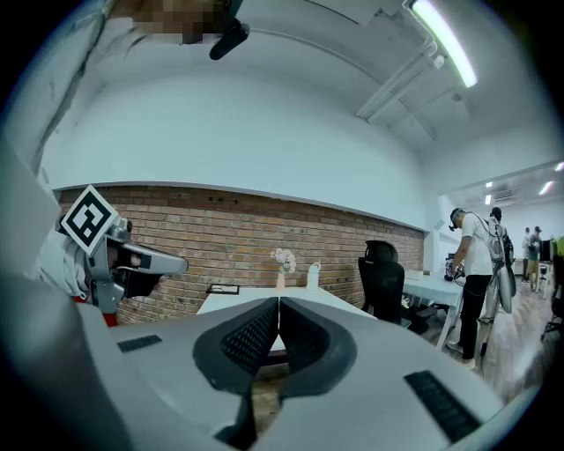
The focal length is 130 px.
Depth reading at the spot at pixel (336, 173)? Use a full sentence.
The image puts the spot at pixel (336, 173) at a depth of 41.0 in.
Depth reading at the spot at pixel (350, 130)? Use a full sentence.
The image puts the spot at pixel (350, 130) at a depth of 46.6 in.
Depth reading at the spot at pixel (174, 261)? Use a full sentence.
The image puts the spot at pixel (174, 261) at a depth of 6.7 in.
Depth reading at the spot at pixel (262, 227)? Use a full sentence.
The image puts the spot at pixel (262, 227) at a depth of 38.3 in.
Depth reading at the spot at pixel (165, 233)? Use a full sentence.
The image puts the spot at pixel (165, 233) at a depth of 30.5 in.
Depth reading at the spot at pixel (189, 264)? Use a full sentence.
The image puts the spot at pixel (189, 264) at a depth of 31.7 in.
